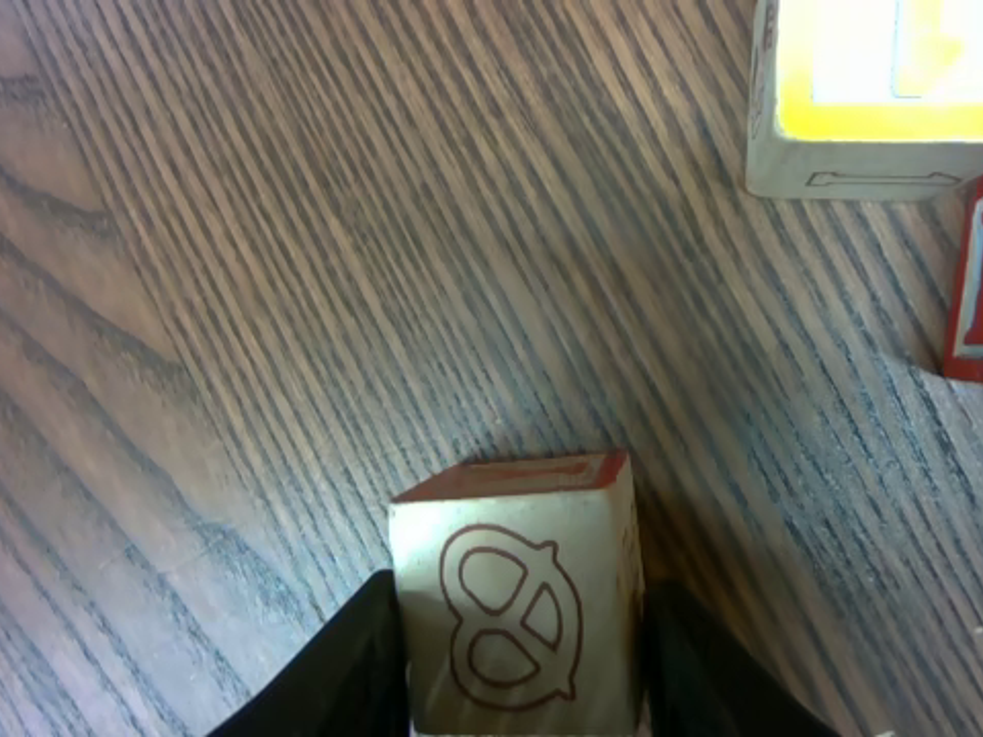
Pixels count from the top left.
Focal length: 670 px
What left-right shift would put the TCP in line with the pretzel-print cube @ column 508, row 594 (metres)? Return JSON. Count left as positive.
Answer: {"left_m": 0.004}
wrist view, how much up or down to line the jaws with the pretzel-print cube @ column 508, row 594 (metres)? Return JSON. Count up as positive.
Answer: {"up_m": 0.009}
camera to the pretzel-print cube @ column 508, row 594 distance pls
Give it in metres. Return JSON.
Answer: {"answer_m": 0.086}
